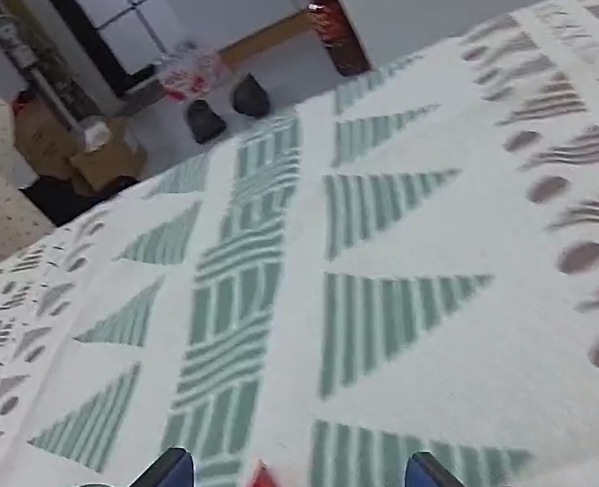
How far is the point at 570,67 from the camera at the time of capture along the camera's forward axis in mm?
310

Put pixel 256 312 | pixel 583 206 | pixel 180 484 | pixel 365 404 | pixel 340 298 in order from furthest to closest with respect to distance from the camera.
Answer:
pixel 256 312 → pixel 340 298 → pixel 583 206 → pixel 365 404 → pixel 180 484

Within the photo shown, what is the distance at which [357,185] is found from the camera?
13.06 inches

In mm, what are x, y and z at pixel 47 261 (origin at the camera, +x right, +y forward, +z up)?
(-228, 520, -13)

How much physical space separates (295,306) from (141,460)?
0.098 meters

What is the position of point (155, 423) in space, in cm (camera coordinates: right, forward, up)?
(-6.6, 26.2, -8.1)

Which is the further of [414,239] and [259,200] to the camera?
[259,200]

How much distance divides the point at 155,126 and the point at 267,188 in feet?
7.238

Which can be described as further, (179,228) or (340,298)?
(179,228)

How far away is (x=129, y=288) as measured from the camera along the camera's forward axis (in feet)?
1.270

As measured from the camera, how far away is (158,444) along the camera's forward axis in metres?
0.248

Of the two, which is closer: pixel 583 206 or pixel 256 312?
pixel 583 206

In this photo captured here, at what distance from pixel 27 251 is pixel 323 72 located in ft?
5.098

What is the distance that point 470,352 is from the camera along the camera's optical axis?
0.201 metres

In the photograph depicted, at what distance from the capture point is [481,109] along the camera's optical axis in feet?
1.065

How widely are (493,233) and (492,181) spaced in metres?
0.037

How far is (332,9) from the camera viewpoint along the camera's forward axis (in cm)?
170.9

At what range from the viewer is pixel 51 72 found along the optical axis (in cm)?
304.3

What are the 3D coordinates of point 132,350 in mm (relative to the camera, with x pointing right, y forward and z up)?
(-92, 324, -57)

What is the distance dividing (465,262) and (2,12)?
3336mm

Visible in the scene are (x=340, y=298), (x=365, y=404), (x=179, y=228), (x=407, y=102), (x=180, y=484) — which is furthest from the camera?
(x=179, y=228)

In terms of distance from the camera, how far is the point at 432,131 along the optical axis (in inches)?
13.16

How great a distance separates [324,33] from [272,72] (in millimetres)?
531
